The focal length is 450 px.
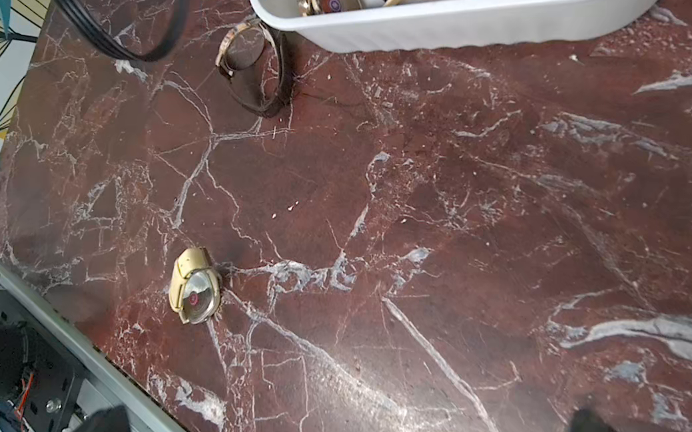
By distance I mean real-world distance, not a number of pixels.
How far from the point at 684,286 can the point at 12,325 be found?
54.6cm

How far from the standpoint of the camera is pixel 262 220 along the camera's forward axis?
33.6 cm

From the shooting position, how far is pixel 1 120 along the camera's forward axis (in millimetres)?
648

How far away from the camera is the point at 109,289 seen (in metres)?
0.421

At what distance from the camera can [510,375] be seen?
23.8 centimetres

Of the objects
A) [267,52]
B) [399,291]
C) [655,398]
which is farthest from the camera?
[267,52]

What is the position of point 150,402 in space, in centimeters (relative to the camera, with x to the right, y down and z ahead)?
(-15.8, 13.8, 37.3)

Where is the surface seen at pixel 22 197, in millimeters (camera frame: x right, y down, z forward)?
(-391, -23, 536)

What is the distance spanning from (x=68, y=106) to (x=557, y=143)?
20.61 inches

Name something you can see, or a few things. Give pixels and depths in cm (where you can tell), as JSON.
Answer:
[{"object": "brown-strapped watch", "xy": [257, 60], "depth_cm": 36.1}, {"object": "tabletop", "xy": [609, 198], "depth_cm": 22.4}, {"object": "cream watch", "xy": [195, 293]}]

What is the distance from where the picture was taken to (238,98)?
35.6cm

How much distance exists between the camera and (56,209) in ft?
1.616

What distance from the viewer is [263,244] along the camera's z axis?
33.2 cm

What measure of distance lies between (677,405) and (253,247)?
0.256m

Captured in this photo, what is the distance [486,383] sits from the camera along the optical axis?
0.243 metres

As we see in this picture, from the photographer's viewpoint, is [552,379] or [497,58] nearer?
[552,379]

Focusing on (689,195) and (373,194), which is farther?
(373,194)

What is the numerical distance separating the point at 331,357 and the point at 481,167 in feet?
0.472
